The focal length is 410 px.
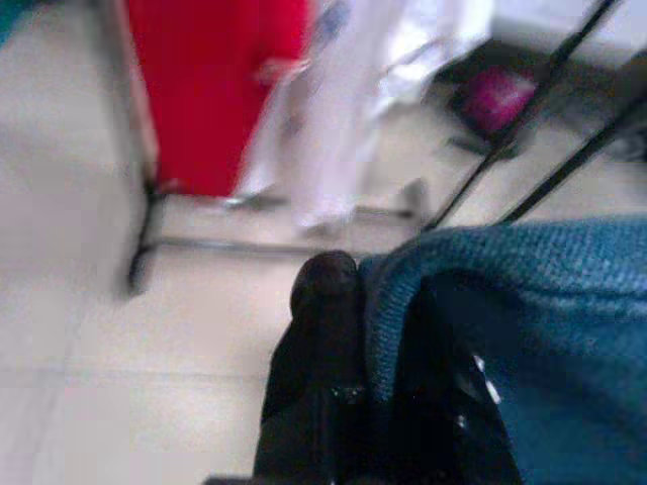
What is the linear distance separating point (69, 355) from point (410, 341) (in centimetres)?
84.6

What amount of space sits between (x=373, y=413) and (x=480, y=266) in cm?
2.8

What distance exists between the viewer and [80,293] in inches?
31.26

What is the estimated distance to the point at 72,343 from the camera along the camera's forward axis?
74.7cm

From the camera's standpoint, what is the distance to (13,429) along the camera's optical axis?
0.660m

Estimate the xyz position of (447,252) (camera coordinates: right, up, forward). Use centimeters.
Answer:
(1.8, -0.1, 6.4)

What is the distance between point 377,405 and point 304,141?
0.624 metres

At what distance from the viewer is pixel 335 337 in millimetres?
63

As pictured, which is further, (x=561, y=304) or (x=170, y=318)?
(x=170, y=318)

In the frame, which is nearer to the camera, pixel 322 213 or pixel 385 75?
pixel 385 75

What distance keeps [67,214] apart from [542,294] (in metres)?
0.997

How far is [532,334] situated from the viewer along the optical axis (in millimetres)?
74

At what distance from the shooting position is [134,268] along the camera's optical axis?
0.798 metres

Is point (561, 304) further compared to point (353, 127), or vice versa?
point (353, 127)

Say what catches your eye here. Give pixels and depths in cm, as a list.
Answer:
- denim (526, 304): 6.9 cm

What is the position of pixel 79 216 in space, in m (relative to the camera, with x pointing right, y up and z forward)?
(-0.532, 0.059, 0.870)

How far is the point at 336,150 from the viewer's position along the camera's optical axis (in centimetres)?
61.9

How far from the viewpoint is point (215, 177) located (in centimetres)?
73.5
